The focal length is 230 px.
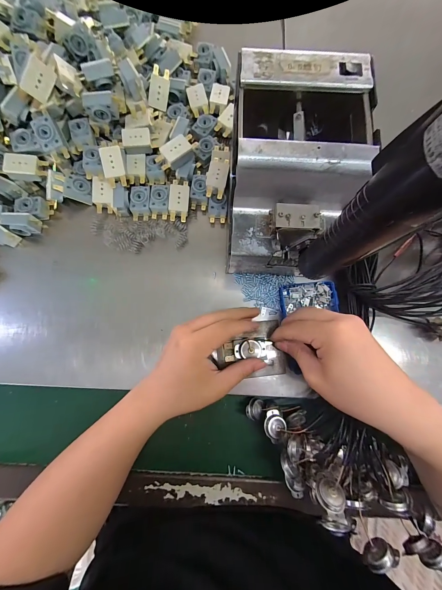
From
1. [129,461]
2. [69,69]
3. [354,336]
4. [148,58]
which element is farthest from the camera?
[148,58]

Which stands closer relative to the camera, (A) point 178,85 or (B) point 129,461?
(B) point 129,461

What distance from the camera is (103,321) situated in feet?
1.03

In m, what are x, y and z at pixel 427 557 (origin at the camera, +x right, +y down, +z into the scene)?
(0.208, 0.265, 0.235)

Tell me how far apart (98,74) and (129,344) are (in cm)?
35.4

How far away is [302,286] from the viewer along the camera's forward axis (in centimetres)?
31.2

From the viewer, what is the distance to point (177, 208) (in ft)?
1.06

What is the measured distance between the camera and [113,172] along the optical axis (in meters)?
0.31

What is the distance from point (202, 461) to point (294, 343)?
0.658 feet

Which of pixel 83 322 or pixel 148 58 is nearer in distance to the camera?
pixel 83 322

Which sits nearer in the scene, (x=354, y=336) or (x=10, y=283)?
(x=354, y=336)

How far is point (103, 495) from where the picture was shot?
25.0cm

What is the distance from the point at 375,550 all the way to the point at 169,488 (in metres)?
0.22

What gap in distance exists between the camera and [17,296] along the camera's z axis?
0.32 metres

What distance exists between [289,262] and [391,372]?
5.50 inches

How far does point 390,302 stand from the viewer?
0.27 m

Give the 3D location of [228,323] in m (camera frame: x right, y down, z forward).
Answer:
(0.009, 0.030, 0.249)

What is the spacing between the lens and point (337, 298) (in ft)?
0.99

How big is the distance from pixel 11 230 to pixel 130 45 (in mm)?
312

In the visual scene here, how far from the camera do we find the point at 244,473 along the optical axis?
29.9cm

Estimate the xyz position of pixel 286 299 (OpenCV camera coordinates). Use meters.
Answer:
(0.088, 0.006, 0.312)

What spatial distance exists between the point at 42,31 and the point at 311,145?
42.2 cm

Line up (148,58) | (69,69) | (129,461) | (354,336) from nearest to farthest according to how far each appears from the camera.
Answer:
1. (354,336)
2. (129,461)
3. (69,69)
4. (148,58)
